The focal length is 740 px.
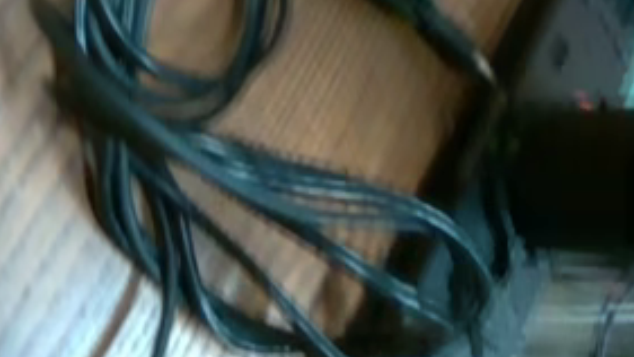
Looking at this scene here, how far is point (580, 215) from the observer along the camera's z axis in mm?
252

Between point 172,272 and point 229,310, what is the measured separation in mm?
27

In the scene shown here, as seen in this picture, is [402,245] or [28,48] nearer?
[28,48]

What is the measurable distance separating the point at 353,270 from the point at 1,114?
129mm

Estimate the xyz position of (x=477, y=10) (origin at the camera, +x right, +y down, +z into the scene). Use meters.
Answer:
(0.073, -0.076, 0.326)

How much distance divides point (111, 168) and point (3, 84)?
38mm

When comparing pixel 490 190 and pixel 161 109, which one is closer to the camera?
pixel 161 109

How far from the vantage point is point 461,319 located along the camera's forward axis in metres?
0.29

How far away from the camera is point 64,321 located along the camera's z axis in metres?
0.22

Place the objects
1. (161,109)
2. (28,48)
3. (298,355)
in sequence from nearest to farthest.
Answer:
(28,48)
(161,109)
(298,355)

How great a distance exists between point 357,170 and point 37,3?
13.1cm

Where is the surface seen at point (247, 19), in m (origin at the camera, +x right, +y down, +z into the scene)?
(-0.024, -0.055, 0.252)

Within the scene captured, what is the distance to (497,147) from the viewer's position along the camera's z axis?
28.7cm

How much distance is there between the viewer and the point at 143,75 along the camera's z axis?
0.23 meters

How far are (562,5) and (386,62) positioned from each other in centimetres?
9.3

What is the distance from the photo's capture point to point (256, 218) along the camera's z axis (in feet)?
0.85

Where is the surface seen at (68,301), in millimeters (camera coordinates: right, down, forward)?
(-73, 36, 221)

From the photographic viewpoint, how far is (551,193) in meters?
0.26

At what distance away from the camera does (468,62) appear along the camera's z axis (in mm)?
311

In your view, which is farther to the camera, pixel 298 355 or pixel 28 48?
pixel 298 355

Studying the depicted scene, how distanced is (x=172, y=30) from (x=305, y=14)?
0.179ft

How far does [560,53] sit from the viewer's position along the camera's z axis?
1.056ft

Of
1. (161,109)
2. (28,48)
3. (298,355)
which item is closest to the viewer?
(28,48)
